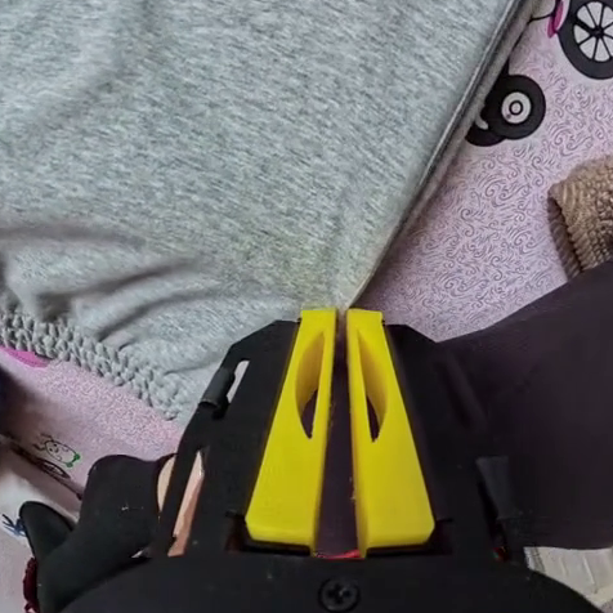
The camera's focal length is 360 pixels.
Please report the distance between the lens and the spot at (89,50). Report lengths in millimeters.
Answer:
I'd estimate 95 mm.
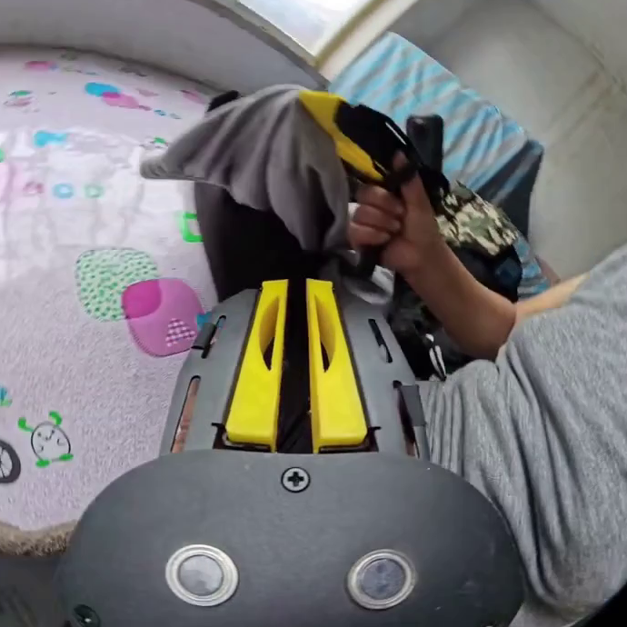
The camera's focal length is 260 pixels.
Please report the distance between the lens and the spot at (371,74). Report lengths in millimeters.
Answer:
I'd estimate 957 mm.
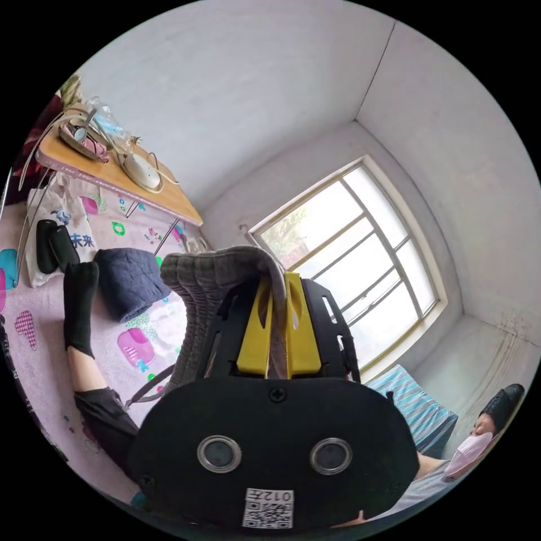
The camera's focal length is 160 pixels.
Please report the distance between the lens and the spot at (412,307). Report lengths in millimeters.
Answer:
I'd estimate 1583 mm.
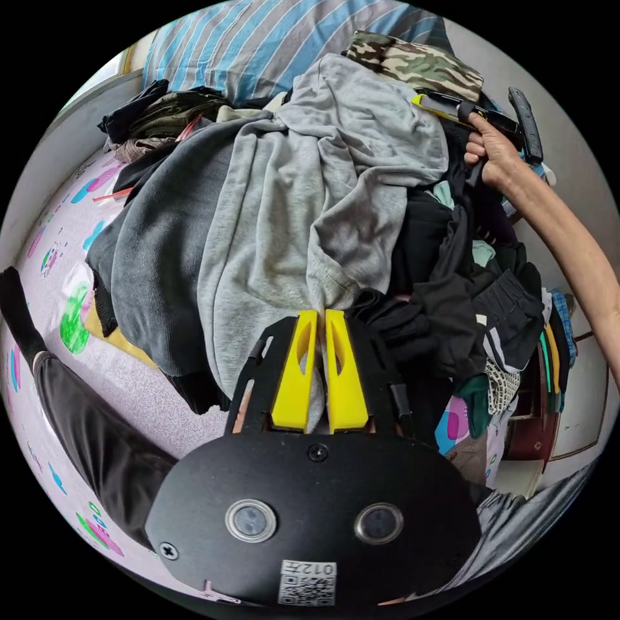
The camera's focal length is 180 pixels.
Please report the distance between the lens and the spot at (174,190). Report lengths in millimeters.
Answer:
I'd estimate 130 mm.
